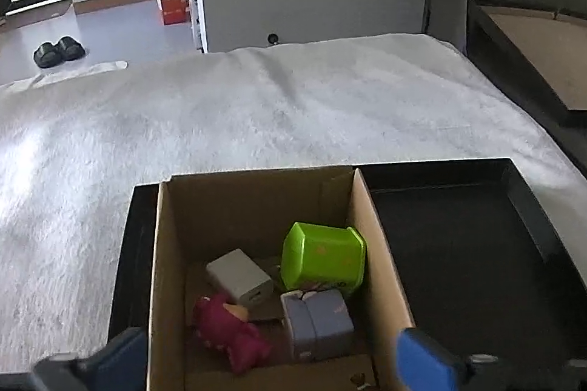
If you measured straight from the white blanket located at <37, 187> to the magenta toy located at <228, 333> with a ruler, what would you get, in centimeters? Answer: about 34.8 cm
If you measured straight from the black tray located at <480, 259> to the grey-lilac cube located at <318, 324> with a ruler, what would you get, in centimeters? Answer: about 19.0 cm
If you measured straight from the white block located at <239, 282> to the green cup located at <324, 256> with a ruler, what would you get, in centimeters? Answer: about 7.5 cm
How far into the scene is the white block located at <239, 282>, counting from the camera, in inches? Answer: about 13.6 in
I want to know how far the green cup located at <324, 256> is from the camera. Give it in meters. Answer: about 0.308 m
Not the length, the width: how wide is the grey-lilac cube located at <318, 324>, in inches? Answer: about 1.7 in
